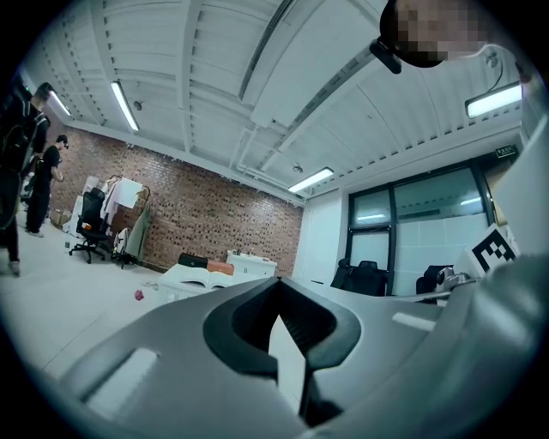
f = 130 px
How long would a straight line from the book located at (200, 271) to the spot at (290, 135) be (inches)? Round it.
around 80 in

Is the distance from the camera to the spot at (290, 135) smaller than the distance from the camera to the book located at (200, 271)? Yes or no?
no

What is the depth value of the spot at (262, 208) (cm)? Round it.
around 324 cm

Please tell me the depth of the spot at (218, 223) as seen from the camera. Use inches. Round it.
around 106 in

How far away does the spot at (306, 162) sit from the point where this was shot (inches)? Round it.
around 99 in

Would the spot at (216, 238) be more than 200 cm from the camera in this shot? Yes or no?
yes

